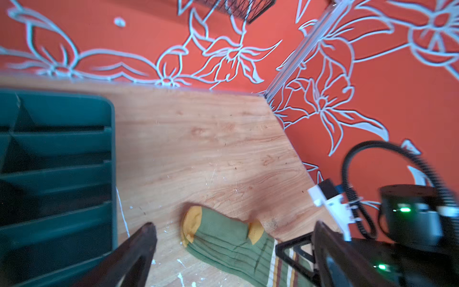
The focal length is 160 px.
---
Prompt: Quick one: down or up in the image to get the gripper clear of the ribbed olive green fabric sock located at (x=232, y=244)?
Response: Up

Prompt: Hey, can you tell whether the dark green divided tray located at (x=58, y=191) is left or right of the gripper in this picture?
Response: Left

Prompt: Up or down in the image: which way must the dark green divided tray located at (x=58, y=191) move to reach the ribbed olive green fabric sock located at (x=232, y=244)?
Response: Down

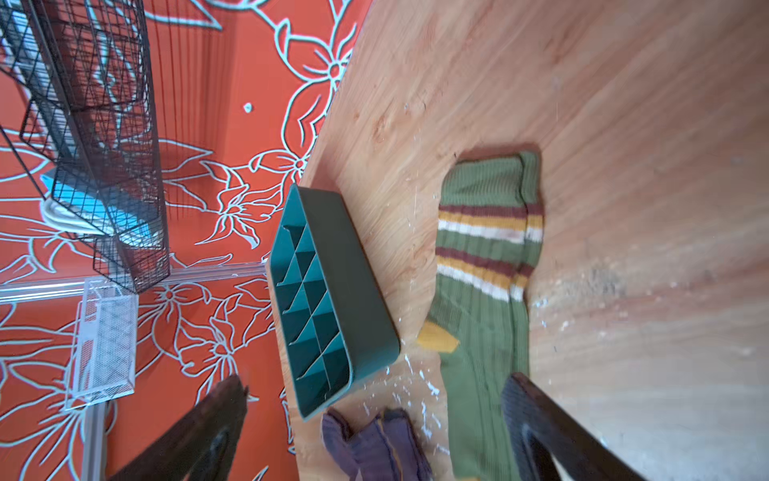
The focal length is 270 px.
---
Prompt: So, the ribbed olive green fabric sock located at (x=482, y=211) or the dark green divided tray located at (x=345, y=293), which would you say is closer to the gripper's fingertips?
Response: The ribbed olive green fabric sock

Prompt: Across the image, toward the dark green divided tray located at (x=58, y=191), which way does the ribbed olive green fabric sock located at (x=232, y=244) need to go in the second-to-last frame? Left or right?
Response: Left

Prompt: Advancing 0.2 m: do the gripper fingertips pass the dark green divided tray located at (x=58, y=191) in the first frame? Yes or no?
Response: Yes

